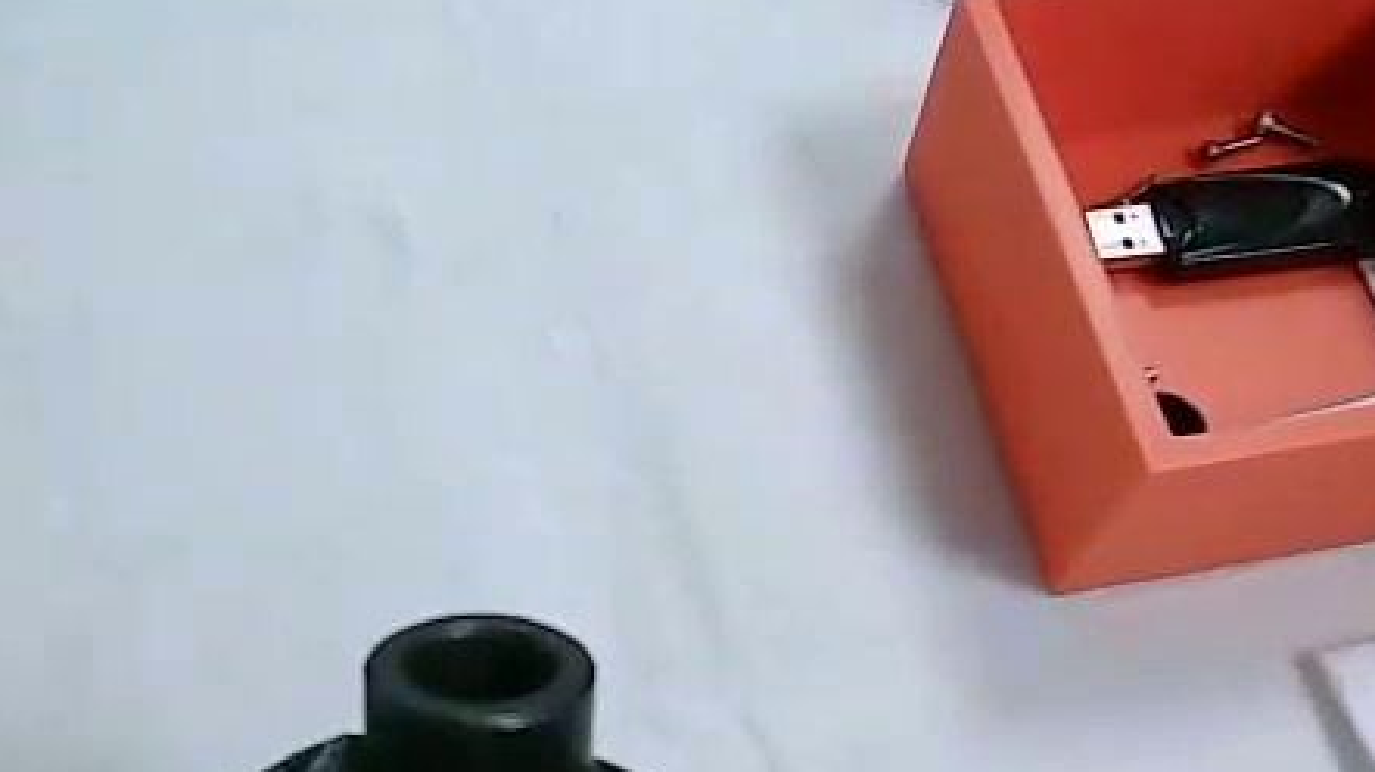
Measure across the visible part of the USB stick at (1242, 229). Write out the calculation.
True span ~ 2.0 cm
Opposite edges: (1238, 171), (1246, 270)
Span in the image = sqrt((1246 - 1238)**2 + (270 - 171)**2) = 99 px
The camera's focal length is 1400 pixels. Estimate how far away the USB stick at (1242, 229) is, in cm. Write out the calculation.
Distance = focal length * true span / span in the image = 1400 * 2.0 / 99 = 28.3 cm
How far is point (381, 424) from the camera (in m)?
0.279
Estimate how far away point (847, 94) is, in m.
0.304
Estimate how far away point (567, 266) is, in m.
0.291
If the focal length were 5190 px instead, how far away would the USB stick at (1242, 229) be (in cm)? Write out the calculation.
Distance = focal length * true span / span in the image = 5190 * 2.0 / 99 = 104.8 cm
